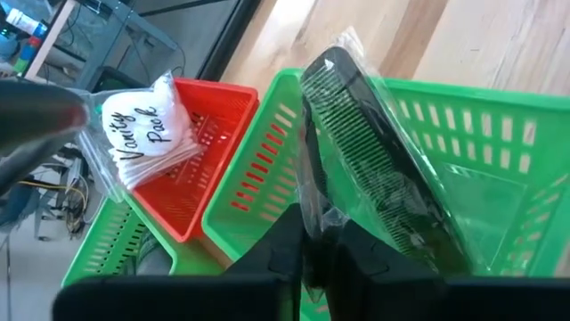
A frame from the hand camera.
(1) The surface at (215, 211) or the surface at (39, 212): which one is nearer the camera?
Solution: the surface at (215, 211)
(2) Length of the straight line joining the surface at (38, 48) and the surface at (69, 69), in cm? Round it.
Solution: 39 centimeters
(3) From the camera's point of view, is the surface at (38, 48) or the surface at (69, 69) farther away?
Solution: the surface at (69, 69)
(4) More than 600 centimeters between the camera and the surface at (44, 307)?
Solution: no
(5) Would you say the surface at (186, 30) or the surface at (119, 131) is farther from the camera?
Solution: the surface at (186, 30)
